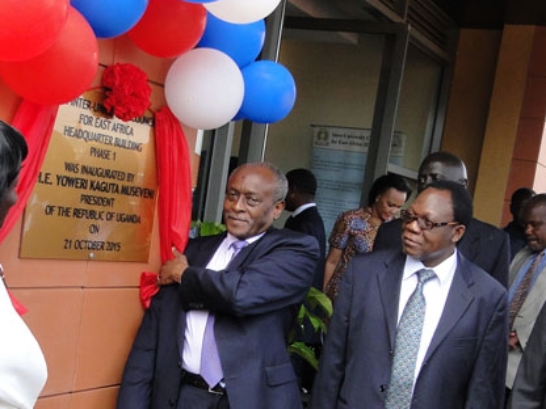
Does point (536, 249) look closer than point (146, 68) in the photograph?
No

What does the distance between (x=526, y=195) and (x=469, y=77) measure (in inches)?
74.4

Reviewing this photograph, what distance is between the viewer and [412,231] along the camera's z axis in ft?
9.26

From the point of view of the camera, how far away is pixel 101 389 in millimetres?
2703

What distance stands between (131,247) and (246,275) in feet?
1.36

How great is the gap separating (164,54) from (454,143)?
519 centimetres

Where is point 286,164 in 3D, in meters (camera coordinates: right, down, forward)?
(0.12, -0.35, 7.00)

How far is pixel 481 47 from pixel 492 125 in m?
0.71

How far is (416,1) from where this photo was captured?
6327mm

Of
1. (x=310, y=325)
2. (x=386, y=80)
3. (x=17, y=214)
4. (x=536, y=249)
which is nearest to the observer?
(x=17, y=214)

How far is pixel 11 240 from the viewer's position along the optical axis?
227 centimetres

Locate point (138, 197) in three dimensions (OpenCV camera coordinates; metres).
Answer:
(-0.46, -0.02, 2.73)

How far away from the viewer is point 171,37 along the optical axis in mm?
2464

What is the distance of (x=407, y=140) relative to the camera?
704 centimetres

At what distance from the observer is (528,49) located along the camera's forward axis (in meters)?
7.16

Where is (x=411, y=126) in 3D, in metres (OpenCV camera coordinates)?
(1.22, -0.68, 7.08)

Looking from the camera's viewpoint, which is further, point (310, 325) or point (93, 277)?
point (310, 325)

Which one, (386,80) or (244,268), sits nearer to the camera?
(244,268)

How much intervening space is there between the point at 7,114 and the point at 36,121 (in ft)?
0.25

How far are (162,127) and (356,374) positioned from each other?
3.61ft

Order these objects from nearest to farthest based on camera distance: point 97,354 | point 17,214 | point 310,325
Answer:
point 17,214 < point 97,354 < point 310,325

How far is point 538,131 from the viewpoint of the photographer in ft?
23.9

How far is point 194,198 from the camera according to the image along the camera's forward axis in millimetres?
4121
